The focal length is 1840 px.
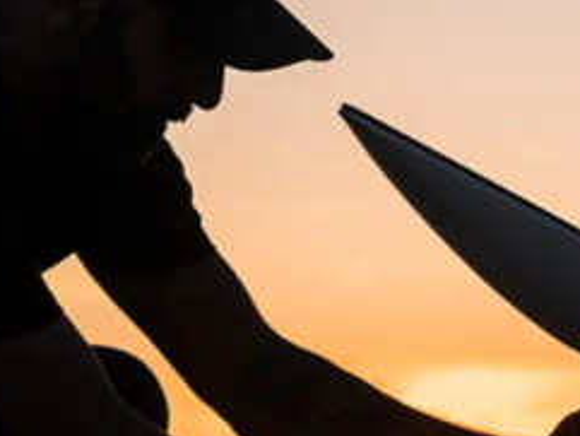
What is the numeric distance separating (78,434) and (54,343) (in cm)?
17

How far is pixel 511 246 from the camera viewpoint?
3.43 m

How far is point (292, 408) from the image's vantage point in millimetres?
4193

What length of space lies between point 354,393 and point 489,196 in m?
0.90

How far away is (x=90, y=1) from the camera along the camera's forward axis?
3.67 meters

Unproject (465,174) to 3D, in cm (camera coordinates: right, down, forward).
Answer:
(33, -8, 344)

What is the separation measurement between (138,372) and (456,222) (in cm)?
92

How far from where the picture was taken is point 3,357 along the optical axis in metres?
3.30

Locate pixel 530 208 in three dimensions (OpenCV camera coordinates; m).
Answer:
(0.44, -0.02, 3.38)

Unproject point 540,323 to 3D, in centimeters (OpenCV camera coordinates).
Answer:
(49, 21, 356)

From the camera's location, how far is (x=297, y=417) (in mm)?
4184

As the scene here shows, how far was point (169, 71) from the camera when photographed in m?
3.71

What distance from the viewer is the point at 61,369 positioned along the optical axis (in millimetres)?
3299

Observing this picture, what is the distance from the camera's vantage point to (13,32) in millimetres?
3731

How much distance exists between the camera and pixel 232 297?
4291 millimetres
